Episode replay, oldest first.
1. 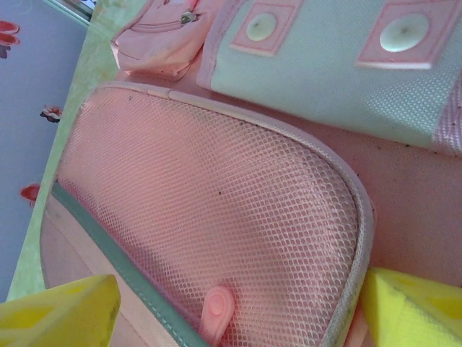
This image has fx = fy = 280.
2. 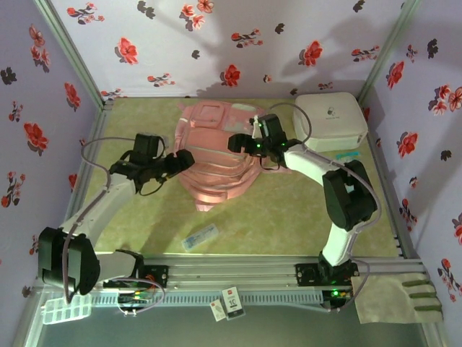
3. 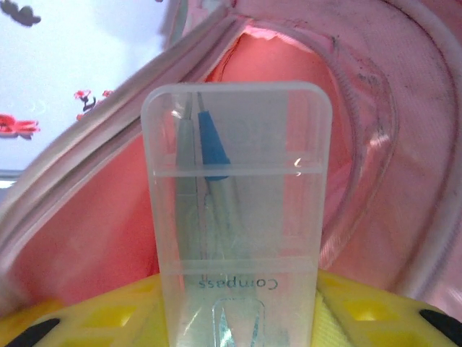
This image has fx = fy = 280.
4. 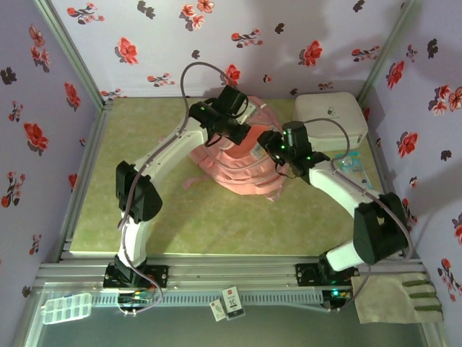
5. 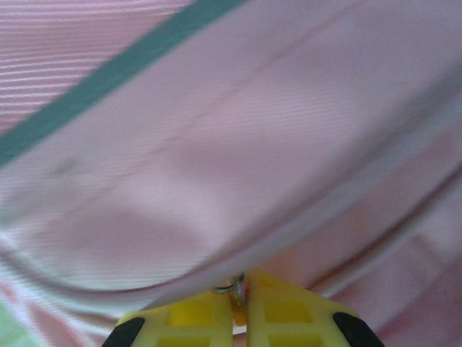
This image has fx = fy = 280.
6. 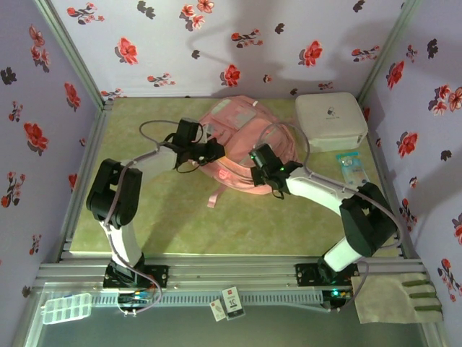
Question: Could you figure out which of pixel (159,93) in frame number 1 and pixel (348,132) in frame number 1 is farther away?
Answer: pixel (159,93) in frame number 1

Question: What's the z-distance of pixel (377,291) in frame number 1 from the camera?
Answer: 3.2 inches

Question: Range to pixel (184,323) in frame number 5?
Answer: 2.9 inches

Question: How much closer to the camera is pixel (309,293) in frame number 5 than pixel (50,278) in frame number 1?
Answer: 5.0 inches

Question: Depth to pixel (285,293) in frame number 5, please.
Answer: 2.9 inches

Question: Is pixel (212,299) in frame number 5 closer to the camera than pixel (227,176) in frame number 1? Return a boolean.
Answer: true

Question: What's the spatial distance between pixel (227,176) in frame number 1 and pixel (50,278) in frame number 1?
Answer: 6.6 inches

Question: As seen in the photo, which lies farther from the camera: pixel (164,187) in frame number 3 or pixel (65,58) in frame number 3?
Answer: pixel (65,58) in frame number 3

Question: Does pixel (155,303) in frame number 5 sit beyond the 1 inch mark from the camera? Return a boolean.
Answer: true

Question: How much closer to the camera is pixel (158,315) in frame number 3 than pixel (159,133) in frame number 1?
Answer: 3.3 inches

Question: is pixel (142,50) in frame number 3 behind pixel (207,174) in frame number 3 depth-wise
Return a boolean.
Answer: true

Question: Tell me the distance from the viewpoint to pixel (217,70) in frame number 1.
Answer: 5.4 inches

